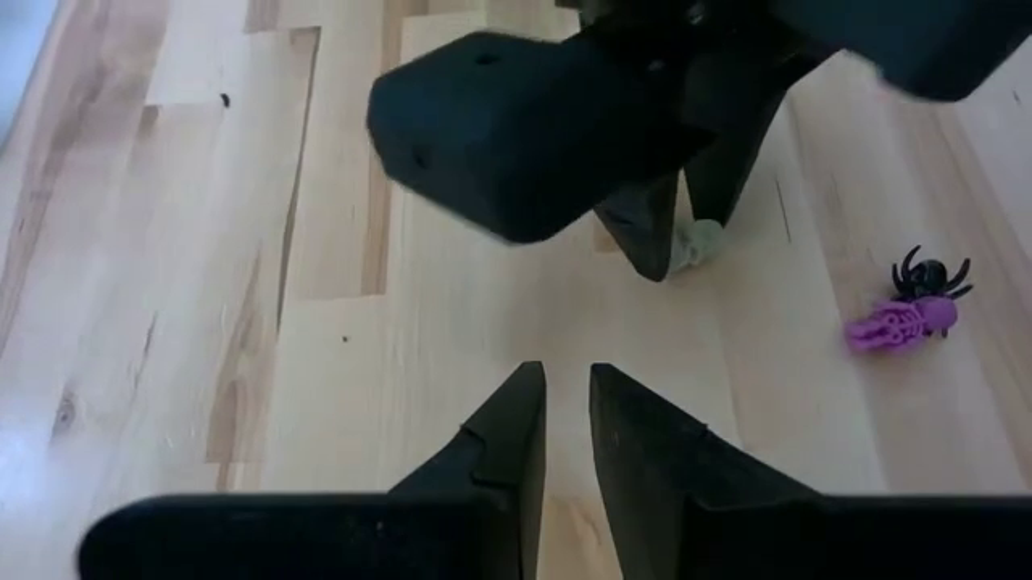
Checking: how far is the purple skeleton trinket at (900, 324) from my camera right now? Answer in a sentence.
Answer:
Seen from the camera, the purple skeleton trinket at (900, 324) lies at a depth of 18.3 centimeters.
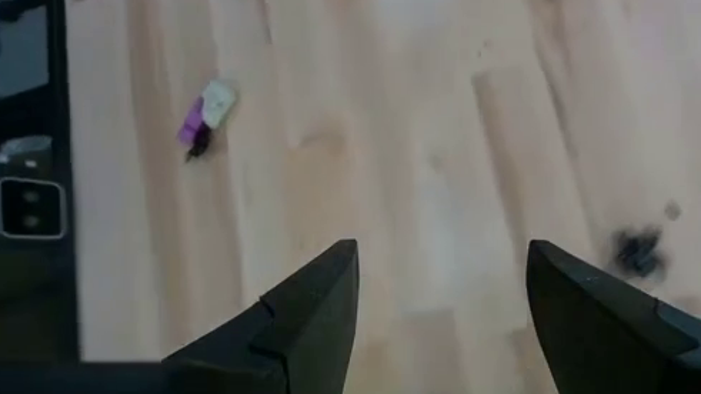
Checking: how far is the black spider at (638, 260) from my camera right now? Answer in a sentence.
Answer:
Seen from the camera, the black spider at (638, 260) lies at a depth of 24.8 centimeters.
